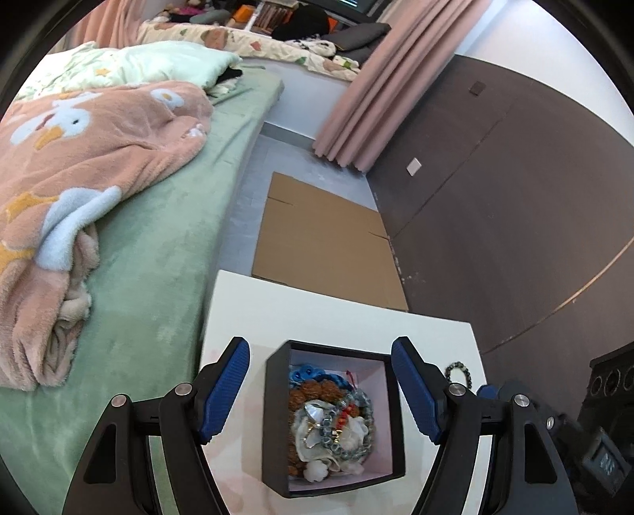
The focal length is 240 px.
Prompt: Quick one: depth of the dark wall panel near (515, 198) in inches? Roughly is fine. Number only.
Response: 24

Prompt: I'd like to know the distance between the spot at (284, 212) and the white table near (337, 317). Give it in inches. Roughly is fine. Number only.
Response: 33

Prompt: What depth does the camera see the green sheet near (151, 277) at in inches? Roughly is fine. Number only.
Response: 8

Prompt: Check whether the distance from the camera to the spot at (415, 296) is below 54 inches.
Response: yes

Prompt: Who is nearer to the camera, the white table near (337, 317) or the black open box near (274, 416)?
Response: black open box

